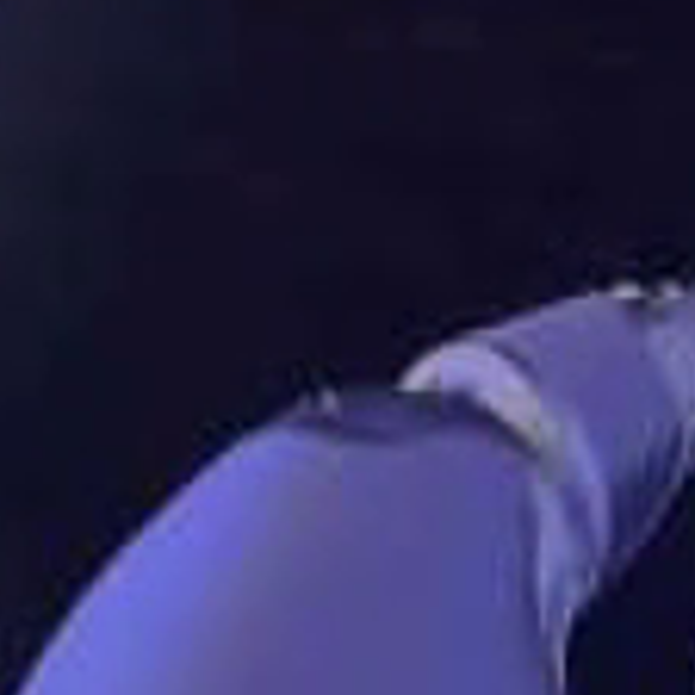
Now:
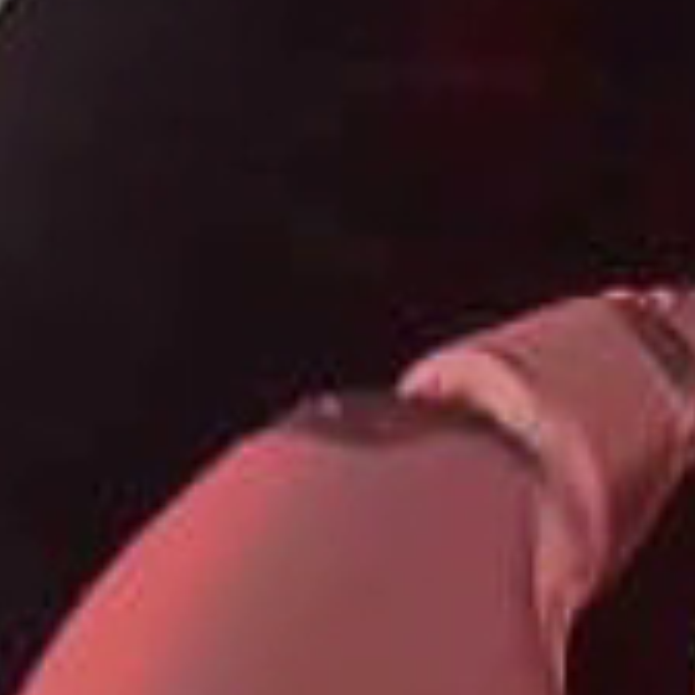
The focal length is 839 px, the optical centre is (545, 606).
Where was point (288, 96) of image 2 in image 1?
[268, 72]
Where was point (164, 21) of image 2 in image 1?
[142, 8]
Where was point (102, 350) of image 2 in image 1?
[92, 335]
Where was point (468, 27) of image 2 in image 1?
out of view
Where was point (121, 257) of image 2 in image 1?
[107, 242]
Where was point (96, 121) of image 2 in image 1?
[78, 110]
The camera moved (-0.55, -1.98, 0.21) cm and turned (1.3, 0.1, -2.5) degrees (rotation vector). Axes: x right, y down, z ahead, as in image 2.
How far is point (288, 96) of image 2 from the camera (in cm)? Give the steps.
In image 1: (268, 72)
Lens distortion: too large to triangulate
Depth ≈ 100.5 cm
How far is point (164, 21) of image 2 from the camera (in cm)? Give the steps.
In image 1: (142, 8)
Lens distortion: too large to triangulate
Depth ≈ 112.4 cm
